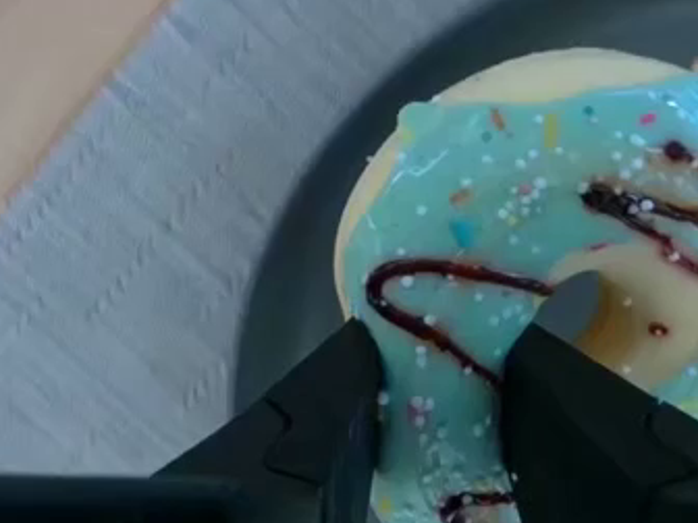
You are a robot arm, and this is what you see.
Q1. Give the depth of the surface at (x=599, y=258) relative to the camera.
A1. 89 mm

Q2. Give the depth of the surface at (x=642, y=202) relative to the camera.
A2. 85 mm

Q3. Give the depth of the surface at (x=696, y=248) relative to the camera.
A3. 89 mm

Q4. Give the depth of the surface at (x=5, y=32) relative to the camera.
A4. 143 mm

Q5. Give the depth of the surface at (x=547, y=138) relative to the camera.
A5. 84 mm

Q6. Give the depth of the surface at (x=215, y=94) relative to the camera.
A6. 144 mm

